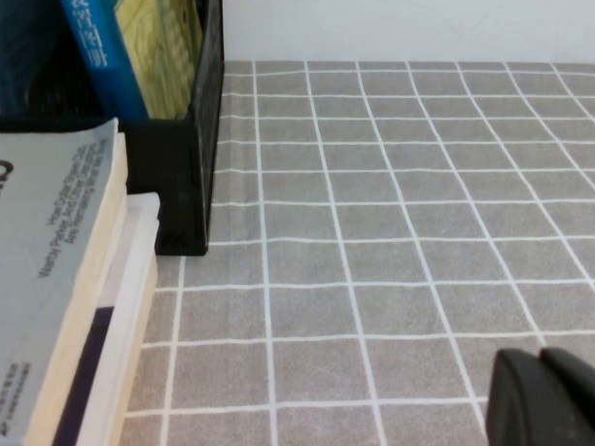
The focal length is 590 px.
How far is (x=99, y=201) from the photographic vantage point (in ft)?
0.825

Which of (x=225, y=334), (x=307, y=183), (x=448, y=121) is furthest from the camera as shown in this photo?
(x=448, y=121)

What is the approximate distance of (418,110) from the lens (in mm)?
516

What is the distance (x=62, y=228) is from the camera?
238 mm

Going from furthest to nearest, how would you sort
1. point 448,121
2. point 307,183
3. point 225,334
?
point 448,121 > point 307,183 > point 225,334

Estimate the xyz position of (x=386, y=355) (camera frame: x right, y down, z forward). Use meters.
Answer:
(0.047, 0.069, 0.308)

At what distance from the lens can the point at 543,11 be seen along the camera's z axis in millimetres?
567

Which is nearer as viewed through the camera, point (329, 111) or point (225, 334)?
point (225, 334)

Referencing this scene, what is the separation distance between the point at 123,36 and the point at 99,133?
0.281ft

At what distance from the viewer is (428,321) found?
328 mm

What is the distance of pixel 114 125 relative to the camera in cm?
28.3

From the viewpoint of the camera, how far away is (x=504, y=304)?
34.2 cm

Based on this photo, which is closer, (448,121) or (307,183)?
(307,183)

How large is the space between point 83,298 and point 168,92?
229 mm

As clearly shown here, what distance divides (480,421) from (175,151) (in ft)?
0.657

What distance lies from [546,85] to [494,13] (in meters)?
0.085

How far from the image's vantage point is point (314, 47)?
1.852 ft

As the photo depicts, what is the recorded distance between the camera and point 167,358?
0.974 feet

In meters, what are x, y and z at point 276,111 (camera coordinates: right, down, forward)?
(-0.018, -0.094, 0.498)

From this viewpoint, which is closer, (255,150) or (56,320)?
(56,320)

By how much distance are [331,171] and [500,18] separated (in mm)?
264

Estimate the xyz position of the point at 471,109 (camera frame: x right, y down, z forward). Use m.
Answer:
(0.152, -0.100, 0.522)

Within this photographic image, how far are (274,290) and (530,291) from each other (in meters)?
0.152
